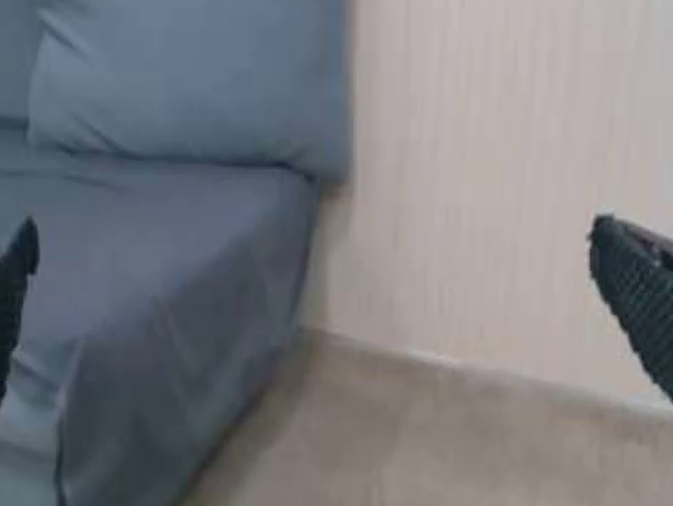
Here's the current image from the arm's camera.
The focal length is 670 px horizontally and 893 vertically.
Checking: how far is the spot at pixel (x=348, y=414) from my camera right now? about 1215 millimeters
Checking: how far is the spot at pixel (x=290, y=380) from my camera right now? about 1299 millimeters
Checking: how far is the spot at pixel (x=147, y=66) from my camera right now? about 1229 millimeters
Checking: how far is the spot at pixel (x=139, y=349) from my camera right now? about 739 millimeters
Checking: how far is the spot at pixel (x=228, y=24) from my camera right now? about 1204 millimeters
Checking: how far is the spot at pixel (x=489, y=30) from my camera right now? about 1242 millimeters
